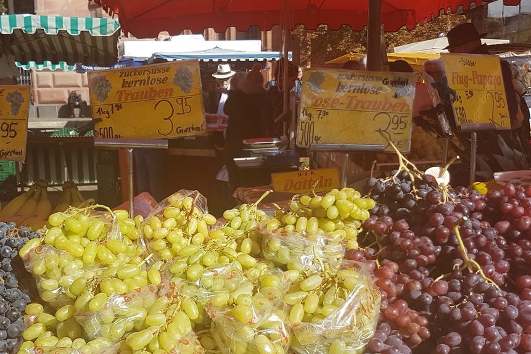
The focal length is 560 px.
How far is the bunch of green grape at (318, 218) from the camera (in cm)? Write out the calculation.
Edges: (266, 223), (358, 246)
Actual span ~ 33.4 cm
Span in pixels = sqrt((358 - 266)**2 + (246 - 223)**2) = 95 px
Distance = focal length * actual span / span in pixels = 560 * 33.4 / 95 = 196.9 cm
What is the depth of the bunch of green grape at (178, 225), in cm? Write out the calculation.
Edges: (144, 241), (207, 208)
Actual span ~ 25.6 cm
Span in pixels = sqrt((207 - 144)**2 + (241 - 208)**2) = 71 px
Distance = focal length * actual span / span in pixels = 560 * 25.6 / 71 = 201.9 cm
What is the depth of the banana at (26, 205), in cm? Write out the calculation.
Edges: (39, 185), (14, 223)
Actual span ~ 23.8 cm
Span in pixels = sqrt((39 - 14)**2 + (223 - 185)**2) = 45 px
Distance = focal length * actual span / span in pixels = 560 * 23.8 / 45 = 296.2 cm
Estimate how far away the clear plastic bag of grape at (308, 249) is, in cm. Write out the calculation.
Edges: (262, 247), (344, 255)
Actual span ~ 28.0 cm
Span in pixels = sqrt((344 - 262)**2 + (255 - 247)**2) = 82 px
Distance = focal length * actual span / span in pixels = 560 * 28.0 / 82 = 191.2 cm
